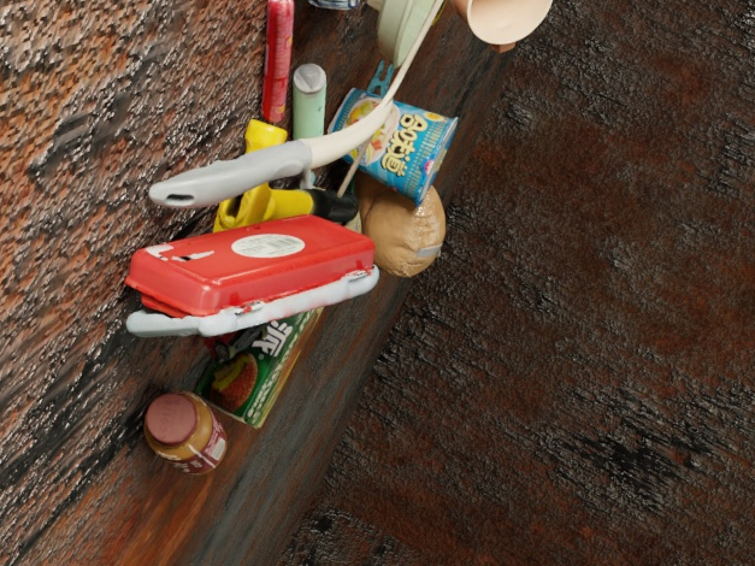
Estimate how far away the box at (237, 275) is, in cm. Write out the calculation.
Edges: (126, 321), (377, 269)
Physical span ≈ 17.4 cm
Span in the image = √((377 − 126)² + (321 − 269)²) = 256 px
Focal length ≈ 1100 px
Distance = focal length × physical span ÷ span in the image = 1100 × 17.4 ÷ 256 = 74.8 cm
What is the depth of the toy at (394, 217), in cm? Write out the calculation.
Edges: (358, 171), (420, 272)
Physical span ≈ 13.3 cm
Span in the image = √((420 − 358)² + (272 − 171)²) = 119 px
Distance = focal length × physical span ÷ span in the image = 1100 × 13.3 ÷ 119 = 122.9 cm
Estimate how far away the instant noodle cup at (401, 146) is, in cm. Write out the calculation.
Edges: (336, 114), (441, 165)
Physical span ≈ 11.7 cm
Span in the image = √((441 − 336)² + (165 − 114)²) = 117 px
Distance = focal length × physical span ÷ span in the image = 1100 × 11.7 ÷ 117 = 110.0 cm
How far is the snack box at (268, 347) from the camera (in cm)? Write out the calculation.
Edges: (275, 189), (250, 426)
Physical span ≈ 24.4 cm
Span in the image = √((275 − 250)² + (426 − 189)²) = 238 px
Distance = focal length × physical span ÷ span in the image = 1100 × 24.4 ÷ 238 = 112.8 cm
